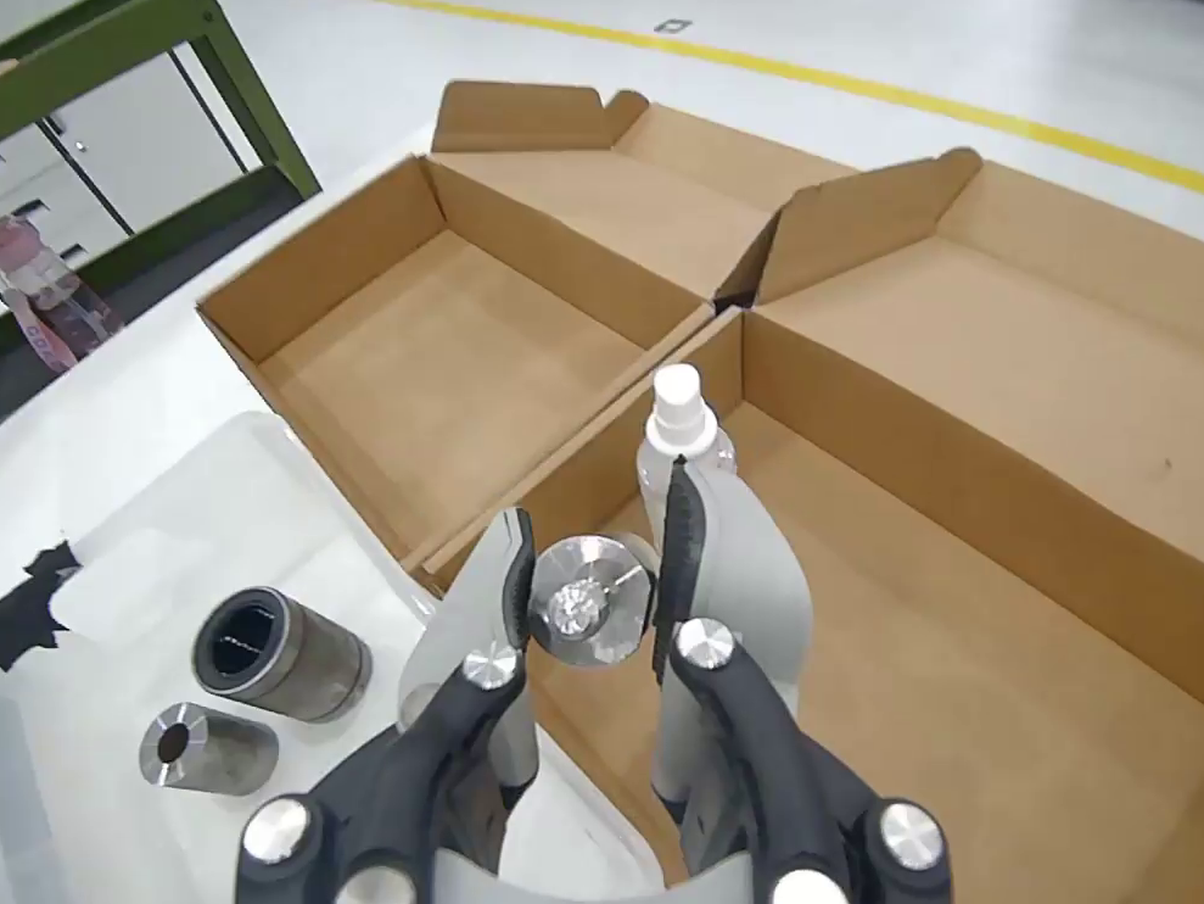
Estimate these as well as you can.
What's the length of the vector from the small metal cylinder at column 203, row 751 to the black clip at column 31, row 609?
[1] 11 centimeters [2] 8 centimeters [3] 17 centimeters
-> [1] 11 centimeters
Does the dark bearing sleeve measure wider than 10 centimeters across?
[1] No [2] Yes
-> [1] No
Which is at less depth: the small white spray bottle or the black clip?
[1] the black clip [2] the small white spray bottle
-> [2] the small white spray bottle
